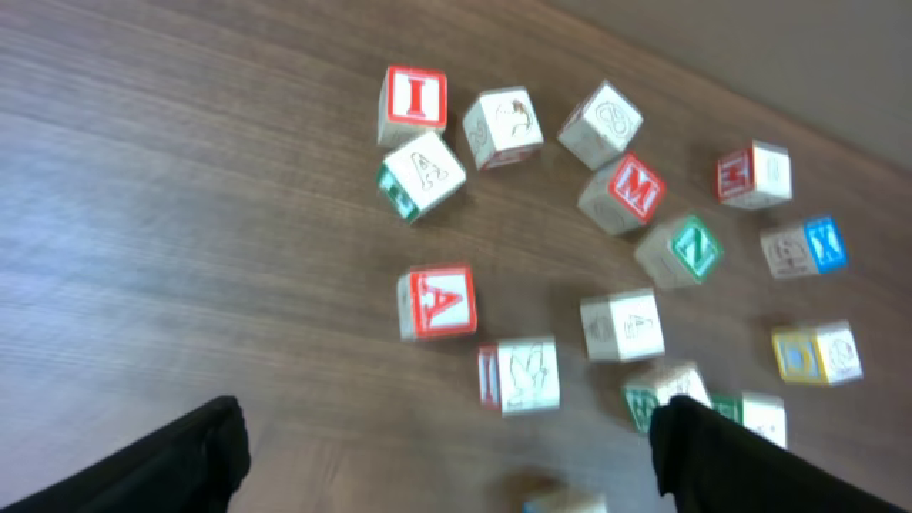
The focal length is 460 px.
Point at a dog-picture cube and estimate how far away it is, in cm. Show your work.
Location: (517, 362)
Opposite edges: (480, 379), (557, 374)
Apparent size = sqrt((557 - 480)**2 + (379 - 374)**2) = 77 px
Actual size ~ 3.7 cm
Distance from the camera = focal length * actual size / apparent size = 460 * 3.7 / 77 = 22.1 cm
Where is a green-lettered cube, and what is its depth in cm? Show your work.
Location: (422, 173)
Opposite edges: (388, 197), (450, 151)
Apparent size = sqrt((450 - 388)**2 + (197 - 151)**2) = 77 px
Actual size ~ 3.8 cm
Distance from the camera = focal length * actual size / apparent size = 460 * 3.8 / 77 = 22.7 cm
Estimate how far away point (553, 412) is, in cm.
24.7
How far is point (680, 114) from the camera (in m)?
0.313
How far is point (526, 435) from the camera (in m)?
0.240
